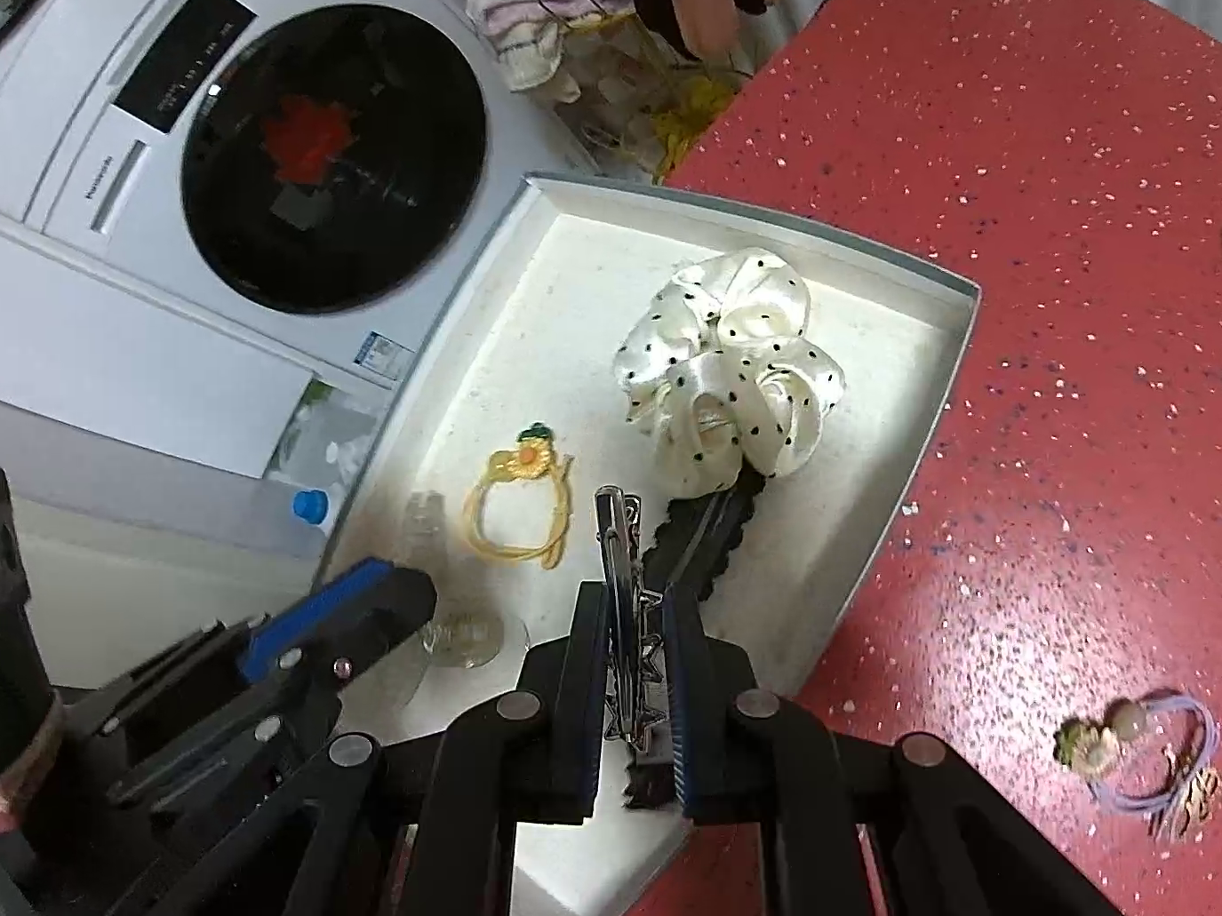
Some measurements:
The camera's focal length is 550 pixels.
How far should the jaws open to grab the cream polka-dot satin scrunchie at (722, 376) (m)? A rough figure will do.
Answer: 0.06
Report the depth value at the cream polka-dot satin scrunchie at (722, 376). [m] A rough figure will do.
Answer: 0.16
